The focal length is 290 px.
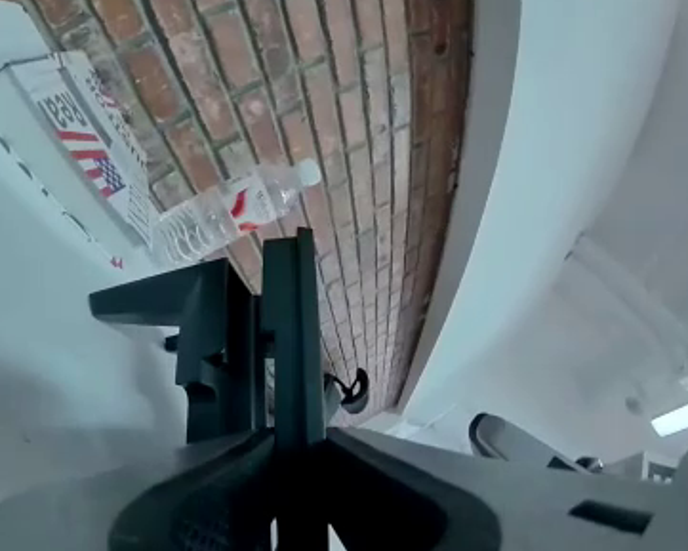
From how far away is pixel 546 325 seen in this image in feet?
9.42

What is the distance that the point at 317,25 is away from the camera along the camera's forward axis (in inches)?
14.58

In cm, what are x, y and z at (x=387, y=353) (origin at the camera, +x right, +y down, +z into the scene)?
(24.6, 42.4, 155.5)

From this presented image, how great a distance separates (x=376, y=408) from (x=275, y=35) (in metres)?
2.81

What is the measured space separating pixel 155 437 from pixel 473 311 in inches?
57.09

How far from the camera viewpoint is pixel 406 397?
2364 mm

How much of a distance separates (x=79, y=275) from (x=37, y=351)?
3.00 inches

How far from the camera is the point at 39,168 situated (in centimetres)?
11.8

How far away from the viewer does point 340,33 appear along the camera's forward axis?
1.300ft

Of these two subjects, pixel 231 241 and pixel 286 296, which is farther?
pixel 231 241

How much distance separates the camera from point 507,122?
21.62 inches

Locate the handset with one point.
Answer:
(357, 393)

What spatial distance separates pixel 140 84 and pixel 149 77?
0.02 meters

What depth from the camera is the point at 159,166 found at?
1.233ft

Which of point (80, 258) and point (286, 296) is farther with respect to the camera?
point (80, 258)

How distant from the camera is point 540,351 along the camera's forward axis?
3.06 m

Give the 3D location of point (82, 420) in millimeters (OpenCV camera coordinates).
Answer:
(-117, 67, 90)

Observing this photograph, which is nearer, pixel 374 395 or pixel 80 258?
pixel 80 258
